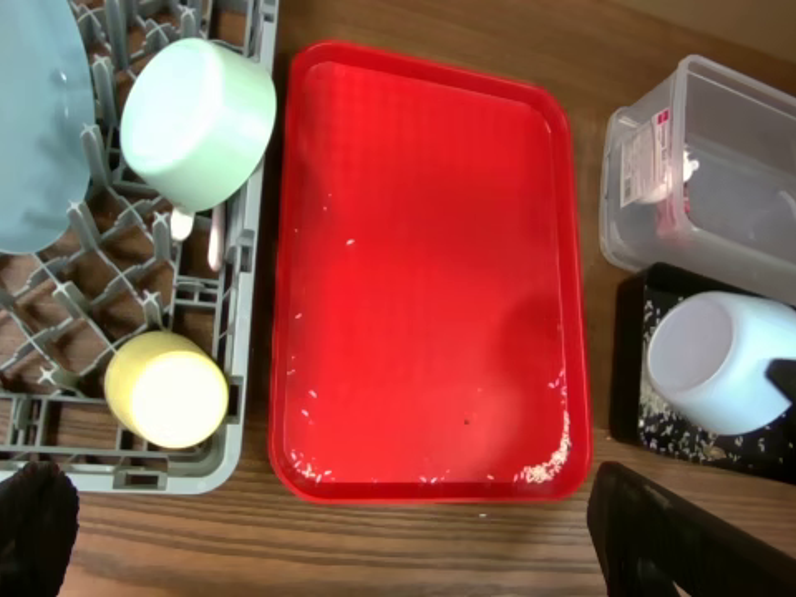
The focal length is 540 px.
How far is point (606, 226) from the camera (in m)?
0.551
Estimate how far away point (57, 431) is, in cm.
38.1
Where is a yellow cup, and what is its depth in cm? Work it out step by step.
Position in the image: (163, 382)
Opposite edges: (128, 428), (203, 353)
Size in pixels = √((203 − 128)² + (428 − 353)²) = 106 px
Physical size ≈ 5.9 cm
Depth = focal length × physical size / size in pixels = 540 × 5.9 / 106 = 30.1 cm
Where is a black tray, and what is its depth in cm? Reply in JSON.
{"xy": [775, 453], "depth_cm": 55.3}
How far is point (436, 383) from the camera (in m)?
0.470
